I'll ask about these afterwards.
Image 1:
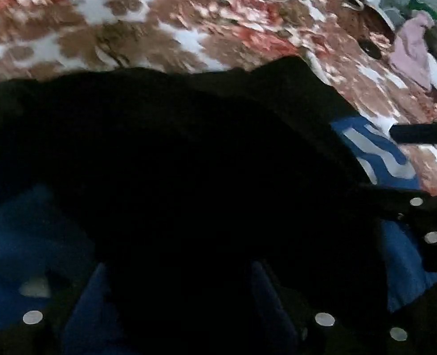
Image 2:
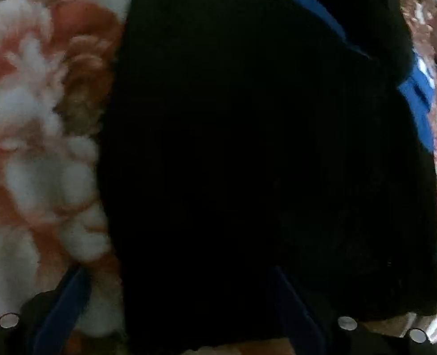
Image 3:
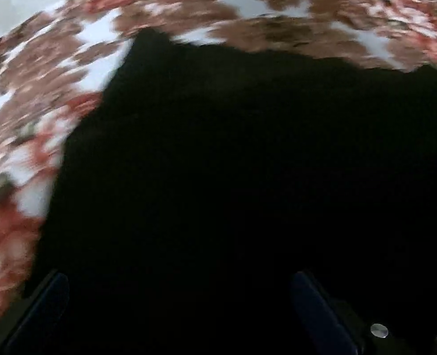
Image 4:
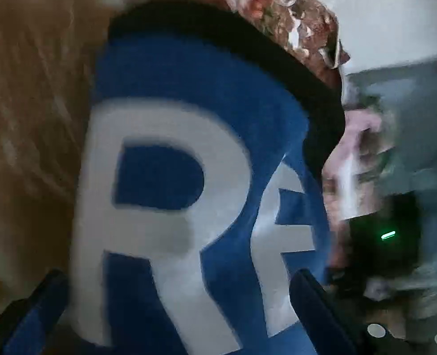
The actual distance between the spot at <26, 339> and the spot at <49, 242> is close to 0.056 m.
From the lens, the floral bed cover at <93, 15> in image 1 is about 0.447 m away.
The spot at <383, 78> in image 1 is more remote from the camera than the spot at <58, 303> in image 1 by 0.528 m.
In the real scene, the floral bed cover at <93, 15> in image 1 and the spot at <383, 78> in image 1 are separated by 0.707 m, point to point.
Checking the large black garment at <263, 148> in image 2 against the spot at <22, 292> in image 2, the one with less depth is the spot at <22, 292> in image 2.
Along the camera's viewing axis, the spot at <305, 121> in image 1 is 0.257 m out.
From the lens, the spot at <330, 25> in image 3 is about 0.345 m away.
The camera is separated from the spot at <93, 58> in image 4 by 0.146 m.
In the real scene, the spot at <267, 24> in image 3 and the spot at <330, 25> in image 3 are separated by 0.098 m, point to point.
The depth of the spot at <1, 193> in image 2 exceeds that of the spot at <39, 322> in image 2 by 0.021 m.
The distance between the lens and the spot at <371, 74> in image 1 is 0.584 m.
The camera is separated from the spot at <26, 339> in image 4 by 0.058 m.
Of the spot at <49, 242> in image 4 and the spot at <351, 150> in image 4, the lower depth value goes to the spot at <49, 242> in image 4.
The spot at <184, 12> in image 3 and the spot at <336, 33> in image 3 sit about 0.245 m from each other.
